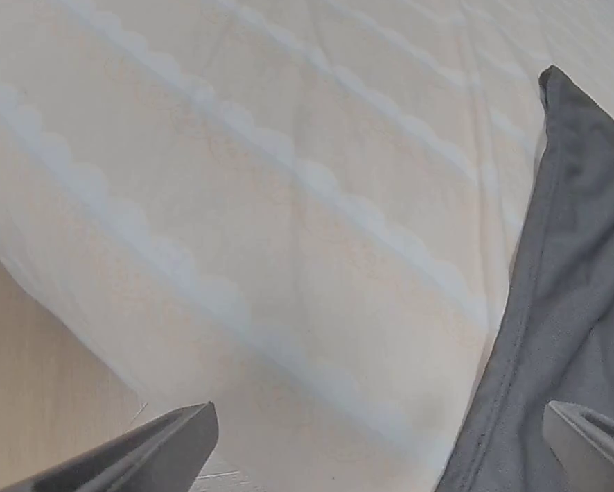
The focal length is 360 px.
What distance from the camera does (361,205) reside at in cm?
18.0

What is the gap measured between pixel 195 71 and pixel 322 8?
113 mm

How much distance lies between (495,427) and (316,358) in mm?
93

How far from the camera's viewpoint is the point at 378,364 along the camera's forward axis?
5.98 inches

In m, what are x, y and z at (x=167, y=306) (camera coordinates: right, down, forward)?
(-0.059, 0.025, 0.149)

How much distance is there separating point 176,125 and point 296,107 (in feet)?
0.215

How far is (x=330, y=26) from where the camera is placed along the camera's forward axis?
229 mm

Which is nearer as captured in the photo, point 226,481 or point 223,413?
point 223,413

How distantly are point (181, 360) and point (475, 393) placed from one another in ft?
0.439

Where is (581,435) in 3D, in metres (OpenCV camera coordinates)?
(0.061, 0.045, 0.062)

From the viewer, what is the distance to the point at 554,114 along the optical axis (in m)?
0.241

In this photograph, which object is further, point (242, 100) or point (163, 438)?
point (242, 100)

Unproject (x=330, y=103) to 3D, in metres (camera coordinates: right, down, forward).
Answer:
(0.012, -0.083, 0.201)

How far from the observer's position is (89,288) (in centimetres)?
14.7

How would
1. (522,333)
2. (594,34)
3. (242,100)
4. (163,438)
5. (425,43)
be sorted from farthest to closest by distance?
(594,34) → (425,43) → (242,100) → (522,333) → (163,438)

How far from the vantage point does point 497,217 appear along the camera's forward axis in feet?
0.629

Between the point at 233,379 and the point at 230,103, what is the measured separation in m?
0.137

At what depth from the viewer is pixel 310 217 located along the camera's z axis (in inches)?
6.76

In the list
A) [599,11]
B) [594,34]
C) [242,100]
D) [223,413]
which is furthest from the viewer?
[599,11]

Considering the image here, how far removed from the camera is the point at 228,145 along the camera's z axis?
17.7 cm

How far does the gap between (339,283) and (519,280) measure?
0.343ft

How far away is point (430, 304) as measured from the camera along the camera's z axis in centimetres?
16.6

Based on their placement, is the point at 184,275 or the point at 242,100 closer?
the point at 184,275
